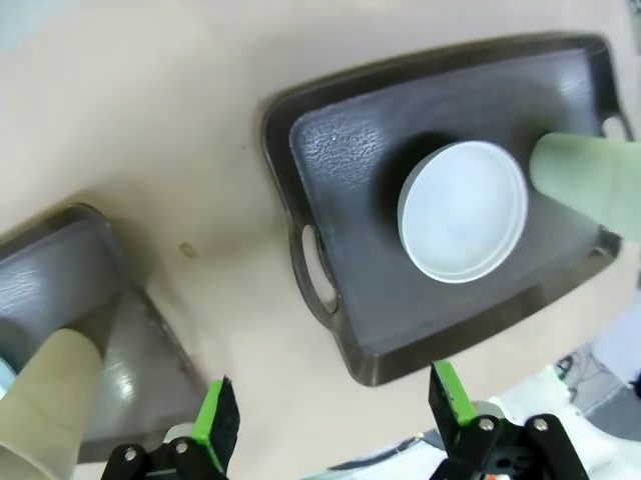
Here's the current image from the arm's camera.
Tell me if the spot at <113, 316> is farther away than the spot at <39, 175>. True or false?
true

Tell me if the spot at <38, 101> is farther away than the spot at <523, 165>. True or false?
false

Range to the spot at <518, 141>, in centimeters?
30.5cm

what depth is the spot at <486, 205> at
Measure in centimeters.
28.5cm

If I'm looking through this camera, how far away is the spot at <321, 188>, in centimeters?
29.2cm

